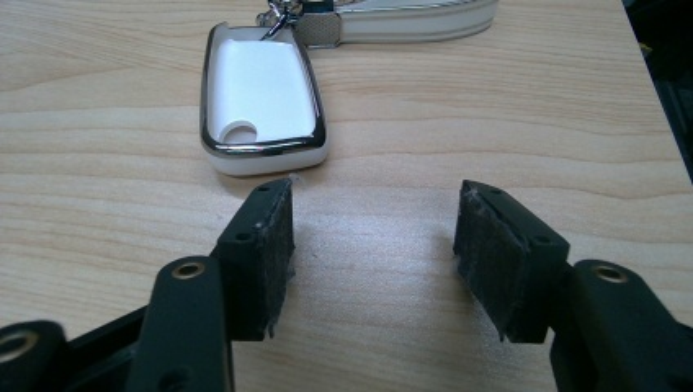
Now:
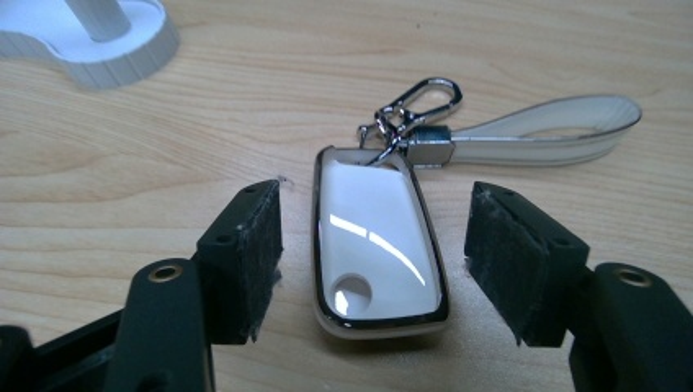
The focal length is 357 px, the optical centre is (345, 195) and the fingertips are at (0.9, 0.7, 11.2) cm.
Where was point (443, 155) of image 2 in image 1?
[333, 32]
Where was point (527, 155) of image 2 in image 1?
[409, 28]
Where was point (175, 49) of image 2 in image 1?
out of view
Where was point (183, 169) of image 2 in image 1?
[84, 61]
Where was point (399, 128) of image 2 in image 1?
[288, 5]
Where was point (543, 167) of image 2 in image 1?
[427, 42]
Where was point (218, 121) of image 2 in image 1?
[121, 22]
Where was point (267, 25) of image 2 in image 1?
out of view
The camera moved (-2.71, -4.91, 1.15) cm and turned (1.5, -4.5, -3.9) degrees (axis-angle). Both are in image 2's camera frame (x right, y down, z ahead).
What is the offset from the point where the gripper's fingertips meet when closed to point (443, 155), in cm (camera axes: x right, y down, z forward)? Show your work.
Match in image 1: (333, 32)
Lens distortion: small
Without the rotation = (333, 32) rotated by (-1.5, 4.5, 3.9) degrees = (372, 43)
Parallax in y = 43 - 155 = -112 px
Pixels from centre = 43 - 195 = -152 px
Depth = (focal length × move down - pixels from centre × move ahead) / parallax = (357 × (-4.91) - (-152) × 1.15) / (-112) = (-1752.87 - (-174.8)) / (-112) = -1578.07 / (-112) = 14.1 cm
Right of the camera = (x - centre x) × depth / focal length = (443 - 345) × 14.1 / 357 = 3.9 cm
Down from the camera = (y - centre y) × depth / focal length = (155 - 195) × 14.1 / 357 = -1.6 cm
Offset = (right, down, depth) - fingertips = (3.9, -1.6, 14.1) - (0.9, 0.7, 11.2) = (3.0, -2.3, 2.9) cm
Between the fingers? no
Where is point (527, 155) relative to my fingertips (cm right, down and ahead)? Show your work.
Match in image 1: (409, 28)
Lens distortion: small
Without the rotation = (409, 28) rotated by (-1.5, 4.5, 3.9) degrees = (449, 42)
Parallax in y = 42 - 155 = -113 px
Pixels from centre = 42 - 195 = -153 px
Depth = (focal length × move down - pixels from centre × move ahead) / parallax = (357 × (-4.91) - (-153) × 1.15) / (-113) = (-1752.87 - (-175.95)) / (-113) = -1576.92 / (-113) = 14.0 cm
Right of the camera = (x - centre x) × depth / focal length = (527 - 345) × 14.0 / 357 = 7.1 cm
Down from the camera = (y - centre y) × depth / focal length = (155 - 195) × 14.0 / 357 = -1.6 cm
Offset = (right, down, depth) - fingertips = (7.1, -1.6, 14.0) - (0.9, 0.7, 11.2) = (6.2, -2.3, 2.8) cm
Between the fingers? no
